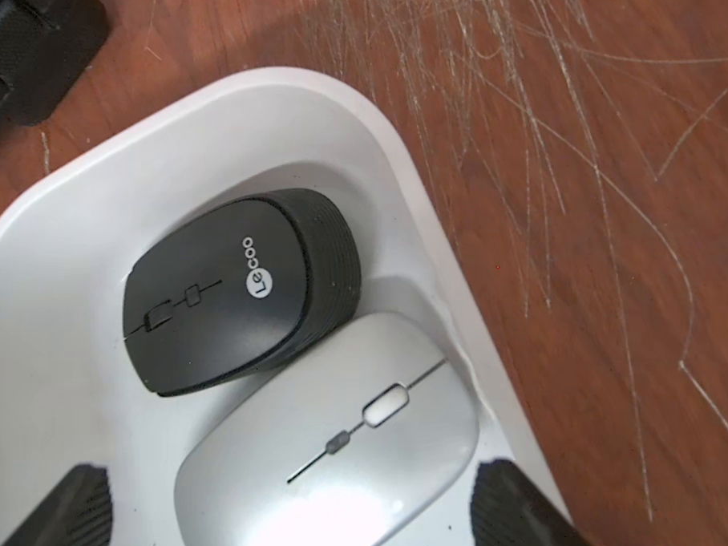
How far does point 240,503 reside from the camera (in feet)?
0.60

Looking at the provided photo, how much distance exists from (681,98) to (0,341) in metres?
0.25

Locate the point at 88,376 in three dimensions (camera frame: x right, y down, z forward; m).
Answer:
(-0.112, 0.038, 0.212)

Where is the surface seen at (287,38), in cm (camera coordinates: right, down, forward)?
(-3.6, -10.0, 23.2)

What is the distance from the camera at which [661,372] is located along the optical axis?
0.621 ft

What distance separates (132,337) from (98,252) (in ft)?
0.12

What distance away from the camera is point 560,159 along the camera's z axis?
0.20 metres

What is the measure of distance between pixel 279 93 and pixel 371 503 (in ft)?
0.40

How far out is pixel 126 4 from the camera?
25.4 centimetres

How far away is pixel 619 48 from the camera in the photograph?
20.4cm

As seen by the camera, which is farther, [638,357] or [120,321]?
[120,321]

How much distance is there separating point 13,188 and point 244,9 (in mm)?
145

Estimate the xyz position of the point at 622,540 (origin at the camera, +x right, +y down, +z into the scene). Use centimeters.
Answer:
(7.5, 7.2, 18.6)

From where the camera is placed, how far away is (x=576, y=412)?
7.56 inches

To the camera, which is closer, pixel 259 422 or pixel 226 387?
pixel 259 422

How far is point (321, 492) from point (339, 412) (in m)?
0.02

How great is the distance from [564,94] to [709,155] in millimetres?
49

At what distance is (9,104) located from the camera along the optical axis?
22.9cm

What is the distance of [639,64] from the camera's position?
0.662 feet

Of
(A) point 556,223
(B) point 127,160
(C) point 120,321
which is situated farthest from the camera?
(C) point 120,321

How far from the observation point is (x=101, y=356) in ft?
0.72

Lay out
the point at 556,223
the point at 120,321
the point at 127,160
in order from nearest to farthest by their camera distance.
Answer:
the point at 127,160 → the point at 556,223 → the point at 120,321
